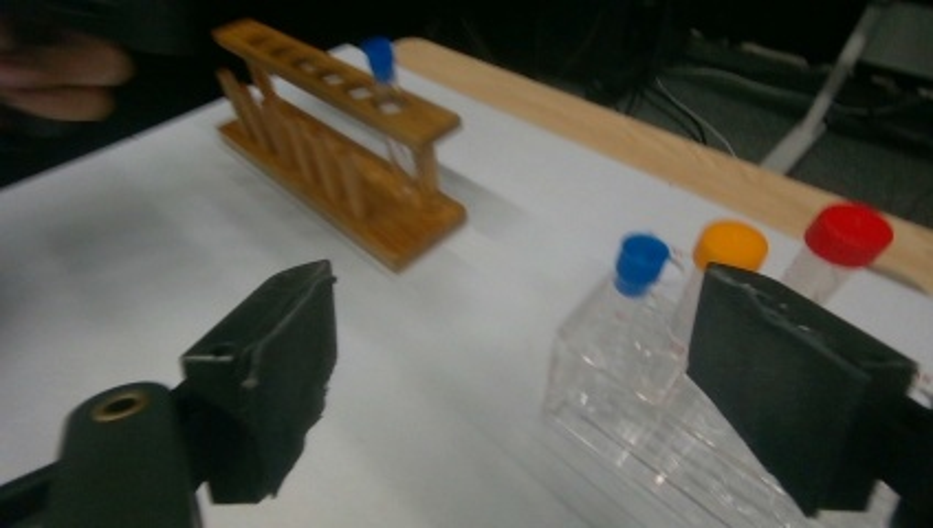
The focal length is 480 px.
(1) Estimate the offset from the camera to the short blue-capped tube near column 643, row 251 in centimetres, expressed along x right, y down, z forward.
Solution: (6.0, -0.4, 16.1)
